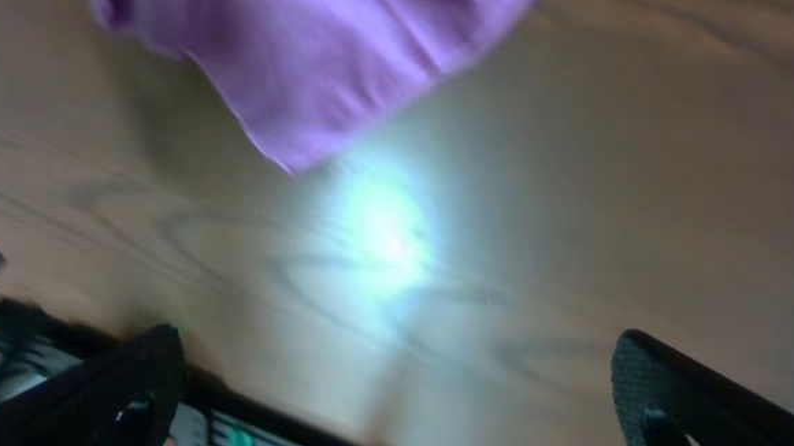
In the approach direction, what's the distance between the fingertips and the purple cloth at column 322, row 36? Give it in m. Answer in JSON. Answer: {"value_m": 0.230}
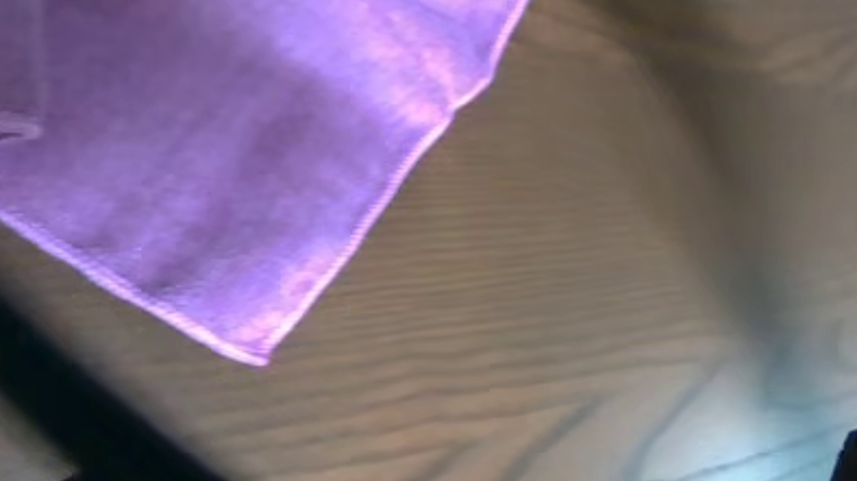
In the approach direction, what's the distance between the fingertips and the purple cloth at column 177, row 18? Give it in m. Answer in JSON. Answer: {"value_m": 0.185}
